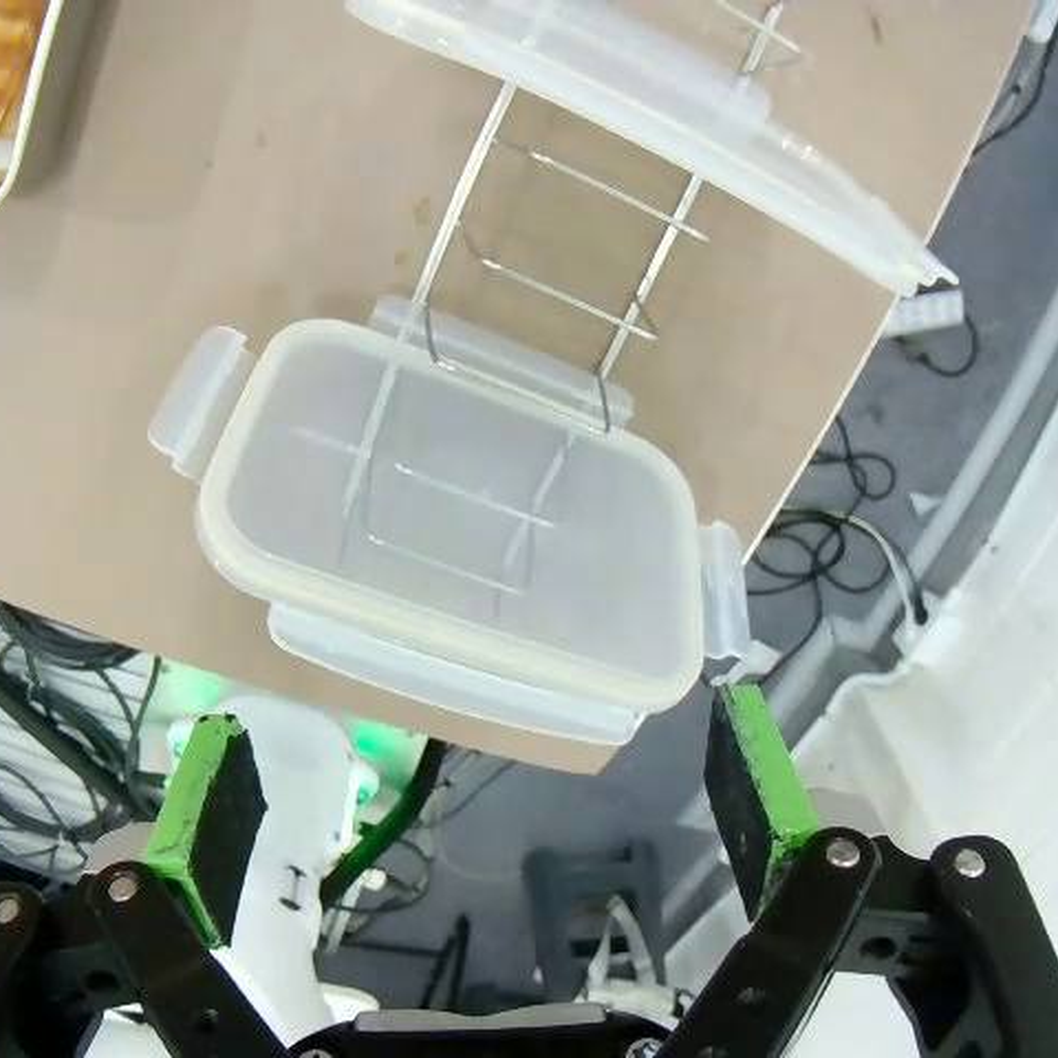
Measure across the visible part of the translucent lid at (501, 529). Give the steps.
True size ≈ 18.1 cm
Opposite edges: (225, 431), (699, 599)
Size in pixels = √((699 - 225)² + (599 - 431)²) = 503 px
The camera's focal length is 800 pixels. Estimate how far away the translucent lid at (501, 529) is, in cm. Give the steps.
Depth = focal length × true size / size in pixels = 800 × 18.1 / 503 = 28.8 cm
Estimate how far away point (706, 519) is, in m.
0.408
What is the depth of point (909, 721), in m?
1.445
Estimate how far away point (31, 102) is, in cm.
24.3
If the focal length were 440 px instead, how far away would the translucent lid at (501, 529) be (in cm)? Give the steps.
Depth = focal length × true size / size in pixels = 440 × 18.1 / 503 = 15.8 cm
